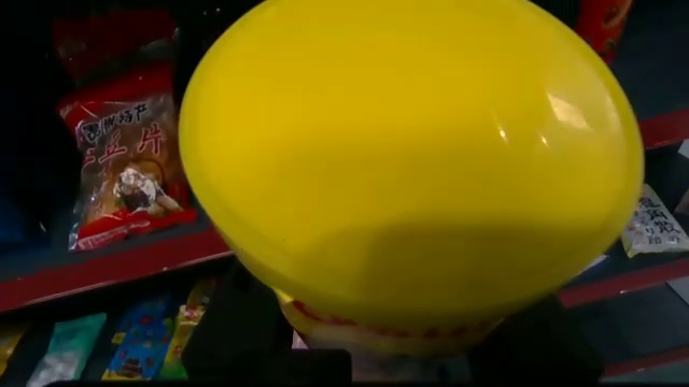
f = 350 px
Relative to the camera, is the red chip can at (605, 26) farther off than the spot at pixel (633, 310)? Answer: No
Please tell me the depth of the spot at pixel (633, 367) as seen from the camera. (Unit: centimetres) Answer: 100.7 cm
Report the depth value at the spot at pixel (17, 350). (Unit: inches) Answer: 37.1 in
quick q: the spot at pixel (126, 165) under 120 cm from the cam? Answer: Yes
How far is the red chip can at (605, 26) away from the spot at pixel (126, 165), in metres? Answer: 0.734 m
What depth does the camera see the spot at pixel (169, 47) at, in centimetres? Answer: 58.0 cm
